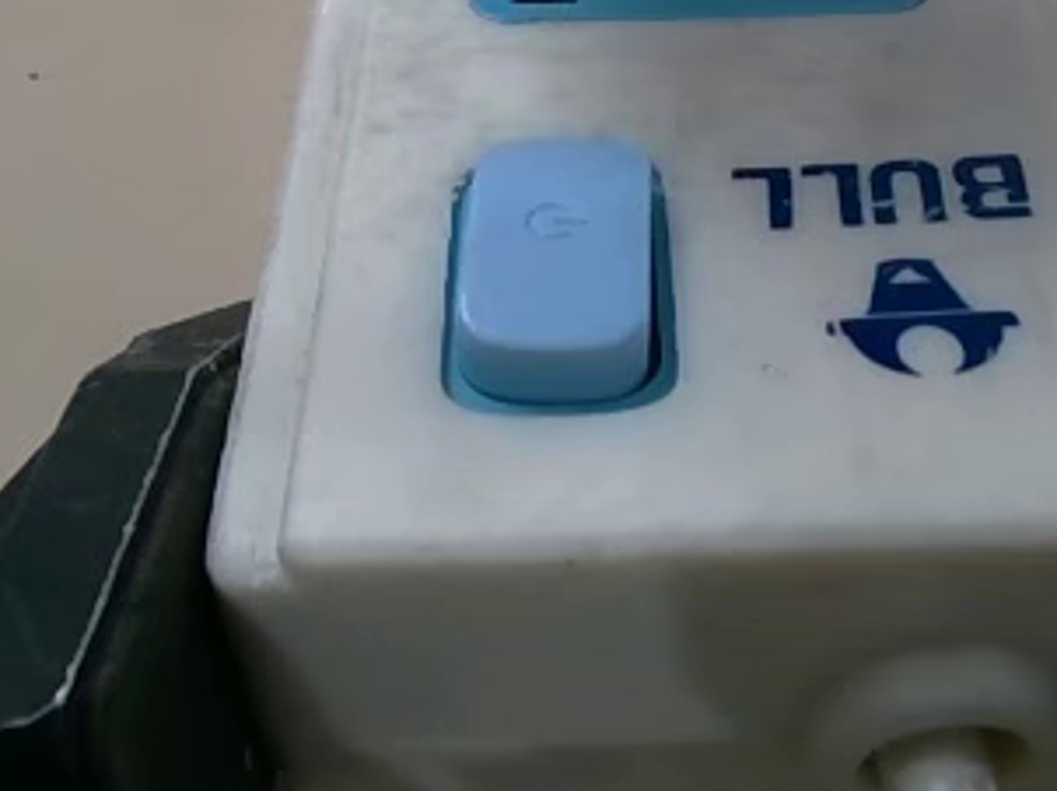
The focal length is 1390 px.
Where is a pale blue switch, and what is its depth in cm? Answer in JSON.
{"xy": [554, 229], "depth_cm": 7.5}
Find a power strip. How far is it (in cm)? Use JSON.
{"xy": [747, 404], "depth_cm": 7.1}
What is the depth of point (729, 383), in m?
0.072
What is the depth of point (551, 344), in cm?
6.9
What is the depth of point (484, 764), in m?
0.077
